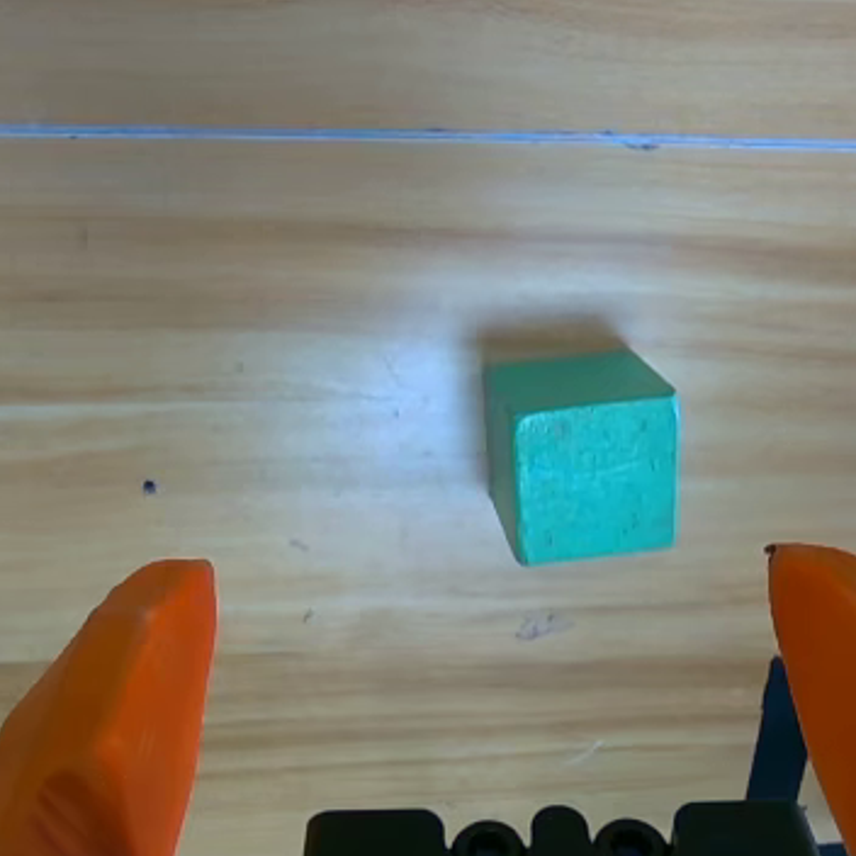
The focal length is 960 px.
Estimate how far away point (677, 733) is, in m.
0.317
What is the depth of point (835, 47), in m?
0.230
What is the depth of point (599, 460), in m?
0.226
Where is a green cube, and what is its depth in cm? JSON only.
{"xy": [579, 429], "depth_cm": 22.2}
